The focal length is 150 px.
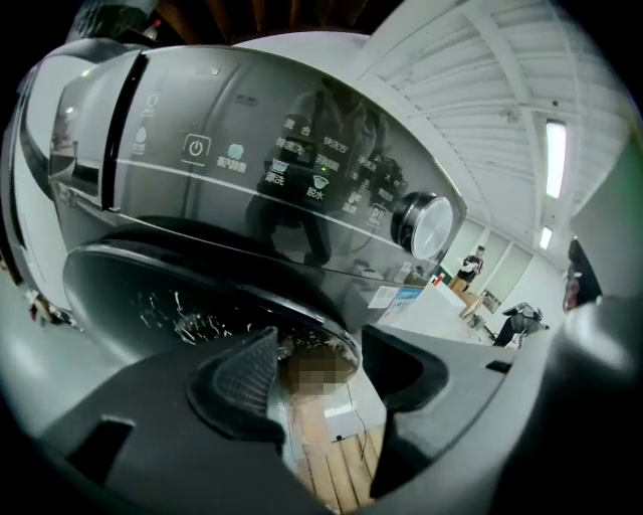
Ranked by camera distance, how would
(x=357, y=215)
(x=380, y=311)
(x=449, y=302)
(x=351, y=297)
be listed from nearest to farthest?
(x=357, y=215)
(x=351, y=297)
(x=380, y=311)
(x=449, y=302)

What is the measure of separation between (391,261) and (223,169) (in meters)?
0.17

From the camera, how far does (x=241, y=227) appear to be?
0.335 feet

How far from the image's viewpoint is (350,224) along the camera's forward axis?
123 millimetres

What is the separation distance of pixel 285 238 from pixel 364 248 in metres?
0.07

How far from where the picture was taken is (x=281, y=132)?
0.08 meters

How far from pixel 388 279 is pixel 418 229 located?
68 mm

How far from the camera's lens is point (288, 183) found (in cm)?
9.7

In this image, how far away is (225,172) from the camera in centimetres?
8.3

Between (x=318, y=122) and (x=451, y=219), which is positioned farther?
(x=451, y=219)

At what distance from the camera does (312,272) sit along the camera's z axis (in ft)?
0.44

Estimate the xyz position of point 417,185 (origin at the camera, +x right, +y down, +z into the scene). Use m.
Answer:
(0.093, -0.066, 0.122)

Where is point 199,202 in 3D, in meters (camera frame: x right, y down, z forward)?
(-0.083, -0.036, 0.086)

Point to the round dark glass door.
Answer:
(192,303)

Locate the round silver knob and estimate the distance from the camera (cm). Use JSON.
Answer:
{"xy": [427, 224], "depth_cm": 12.2}

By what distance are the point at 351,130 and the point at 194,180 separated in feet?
0.38

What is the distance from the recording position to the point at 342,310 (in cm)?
17.0

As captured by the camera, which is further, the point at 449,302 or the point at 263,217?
the point at 449,302

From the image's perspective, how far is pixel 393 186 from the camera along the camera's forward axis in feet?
0.38
